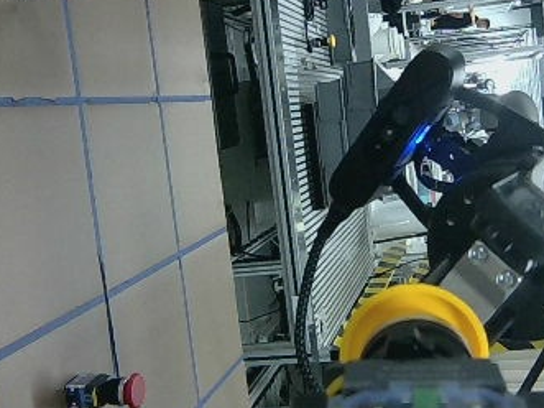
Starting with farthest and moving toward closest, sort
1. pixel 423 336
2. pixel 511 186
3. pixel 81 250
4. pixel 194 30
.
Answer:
pixel 194 30 → pixel 81 250 → pixel 511 186 → pixel 423 336

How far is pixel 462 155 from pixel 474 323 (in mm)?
135

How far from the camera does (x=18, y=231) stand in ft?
2.60

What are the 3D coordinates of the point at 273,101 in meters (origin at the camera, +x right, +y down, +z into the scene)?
(0.004, -0.242, 1.818)

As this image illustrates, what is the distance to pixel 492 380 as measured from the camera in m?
0.15

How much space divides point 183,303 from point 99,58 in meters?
0.39

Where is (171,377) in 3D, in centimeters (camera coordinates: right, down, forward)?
(-13.6, 23.9, 110.8)

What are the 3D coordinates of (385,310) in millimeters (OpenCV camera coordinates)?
(30, 28, 206)

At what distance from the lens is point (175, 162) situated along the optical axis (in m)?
1.17

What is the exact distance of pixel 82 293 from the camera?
2.935 ft

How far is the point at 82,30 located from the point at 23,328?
35.8 centimetres

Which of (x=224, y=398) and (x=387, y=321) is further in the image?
(x=224, y=398)

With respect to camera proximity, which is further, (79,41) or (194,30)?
(194,30)

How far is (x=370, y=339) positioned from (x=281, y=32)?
1727 mm

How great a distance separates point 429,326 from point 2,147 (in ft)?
2.16

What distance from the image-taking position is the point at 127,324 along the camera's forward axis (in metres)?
0.99

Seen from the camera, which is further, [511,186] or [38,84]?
[38,84]

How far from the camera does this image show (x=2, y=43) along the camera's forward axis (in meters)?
0.79

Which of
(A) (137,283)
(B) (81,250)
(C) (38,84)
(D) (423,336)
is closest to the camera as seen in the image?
(D) (423,336)

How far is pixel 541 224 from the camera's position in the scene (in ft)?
0.83

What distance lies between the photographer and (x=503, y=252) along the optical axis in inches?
10.16

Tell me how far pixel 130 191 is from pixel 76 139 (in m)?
0.14

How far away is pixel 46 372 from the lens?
819 mm
